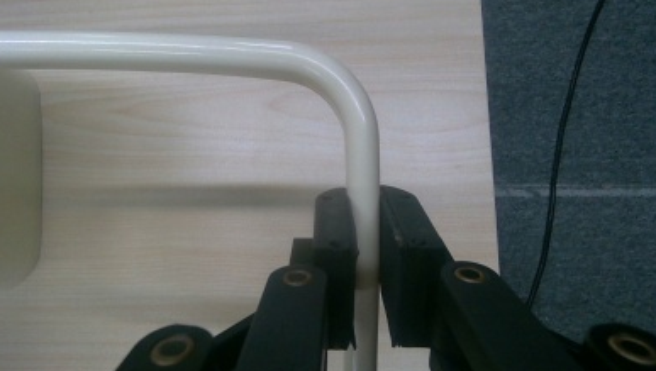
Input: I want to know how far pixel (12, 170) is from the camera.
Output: 20 cm.
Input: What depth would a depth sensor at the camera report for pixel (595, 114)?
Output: 83 cm.
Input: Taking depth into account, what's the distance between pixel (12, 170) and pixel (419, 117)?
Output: 23 cm.
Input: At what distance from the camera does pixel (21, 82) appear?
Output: 22 cm.
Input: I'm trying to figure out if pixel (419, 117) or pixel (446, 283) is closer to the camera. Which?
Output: Pixel (446, 283).
